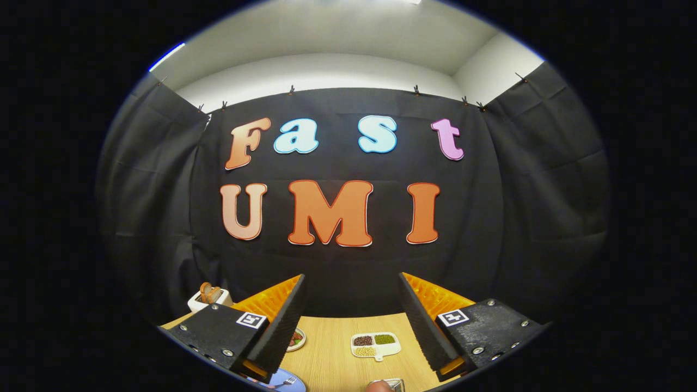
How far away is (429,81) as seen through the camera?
112.9cm

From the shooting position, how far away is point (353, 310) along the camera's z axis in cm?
67.5

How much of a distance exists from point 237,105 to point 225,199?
747mm

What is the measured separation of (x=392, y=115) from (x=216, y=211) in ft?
3.576

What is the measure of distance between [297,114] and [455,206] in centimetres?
97.8

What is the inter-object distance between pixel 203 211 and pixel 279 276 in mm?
580

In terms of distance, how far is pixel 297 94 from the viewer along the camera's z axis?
2.753 feet

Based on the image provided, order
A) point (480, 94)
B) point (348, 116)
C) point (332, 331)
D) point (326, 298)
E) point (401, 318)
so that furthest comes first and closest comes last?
point (480, 94)
point (348, 116)
point (326, 298)
point (401, 318)
point (332, 331)

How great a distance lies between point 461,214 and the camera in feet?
2.507

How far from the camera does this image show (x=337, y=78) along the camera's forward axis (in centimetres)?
103.2

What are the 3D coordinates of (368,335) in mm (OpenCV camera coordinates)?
(56, 521, 444)

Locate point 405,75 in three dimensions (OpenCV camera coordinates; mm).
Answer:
(467, -1283, 1112)

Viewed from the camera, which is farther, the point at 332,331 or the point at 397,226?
the point at 397,226

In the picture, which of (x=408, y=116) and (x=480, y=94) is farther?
(x=480, y=94)

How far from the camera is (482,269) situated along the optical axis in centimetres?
72.7

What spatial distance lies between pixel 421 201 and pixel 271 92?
1307 mm

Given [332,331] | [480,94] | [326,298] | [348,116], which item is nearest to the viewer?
[332,331]

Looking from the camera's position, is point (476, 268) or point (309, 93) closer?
point (476, 268)

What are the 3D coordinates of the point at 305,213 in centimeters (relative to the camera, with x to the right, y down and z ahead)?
(-19.9, 5.1, 73.2)

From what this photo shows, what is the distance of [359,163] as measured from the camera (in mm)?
775

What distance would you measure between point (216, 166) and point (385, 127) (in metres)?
0.949

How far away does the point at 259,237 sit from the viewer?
2.363 feet

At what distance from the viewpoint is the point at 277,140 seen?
78.6cm
